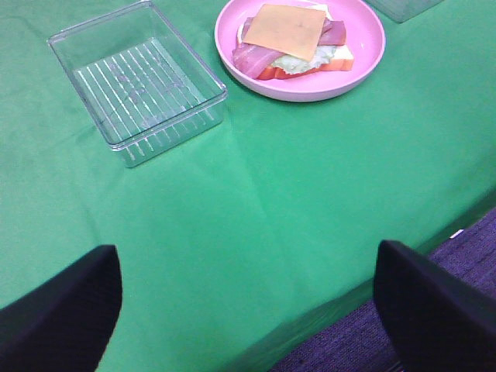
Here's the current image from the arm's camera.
> displacement to the sandwich located at (288, 42), fingertip origin, gripper axes
(Unit: mm)
You'd move 56 millimeters to the right, 51 millimeters up and 383 millimeters forward.
